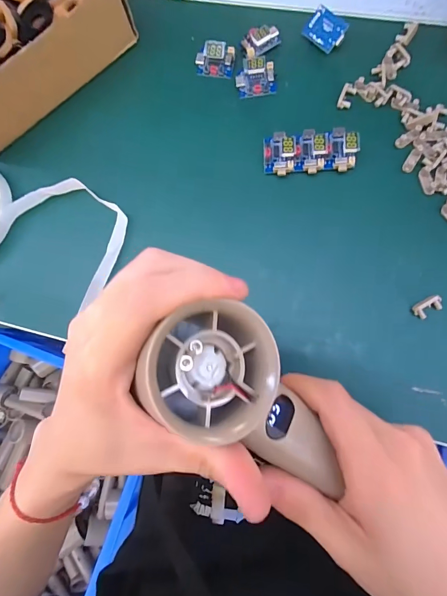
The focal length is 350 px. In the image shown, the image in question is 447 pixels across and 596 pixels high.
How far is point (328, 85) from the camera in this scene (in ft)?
0.870

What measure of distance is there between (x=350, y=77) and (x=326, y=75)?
0.058ft

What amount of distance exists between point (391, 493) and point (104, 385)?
0.128 metres

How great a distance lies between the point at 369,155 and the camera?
0.255 meters

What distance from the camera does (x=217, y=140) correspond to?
0.892 ft

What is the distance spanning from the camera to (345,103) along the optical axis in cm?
25.9

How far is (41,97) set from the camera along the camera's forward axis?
0.903 ft

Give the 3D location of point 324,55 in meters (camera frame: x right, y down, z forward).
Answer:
(0.078, -0.186, 0.268)

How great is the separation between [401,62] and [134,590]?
516 millimetres

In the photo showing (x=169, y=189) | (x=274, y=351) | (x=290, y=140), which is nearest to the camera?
(x=274, y=351)

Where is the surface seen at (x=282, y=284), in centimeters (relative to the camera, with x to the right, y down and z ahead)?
(4.3, -1.0, 25.1)

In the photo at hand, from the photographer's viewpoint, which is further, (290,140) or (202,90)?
(202,90)

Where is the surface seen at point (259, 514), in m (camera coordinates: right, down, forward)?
(0.014, 0.083, 0.132)

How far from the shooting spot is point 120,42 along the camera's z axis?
0.925 ft

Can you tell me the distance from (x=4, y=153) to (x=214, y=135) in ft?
0.589

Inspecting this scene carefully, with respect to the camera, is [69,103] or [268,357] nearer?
[268,357]

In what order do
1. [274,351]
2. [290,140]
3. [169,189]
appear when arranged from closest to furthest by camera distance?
[274,351] → [290,140] → [169,189]

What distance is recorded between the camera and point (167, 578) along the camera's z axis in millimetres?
321

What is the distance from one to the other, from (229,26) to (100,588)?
1.742ft

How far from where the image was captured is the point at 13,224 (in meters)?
0.284

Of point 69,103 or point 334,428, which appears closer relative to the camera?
point 334,428

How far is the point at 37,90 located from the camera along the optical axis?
0.269 m

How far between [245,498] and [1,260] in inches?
10.65
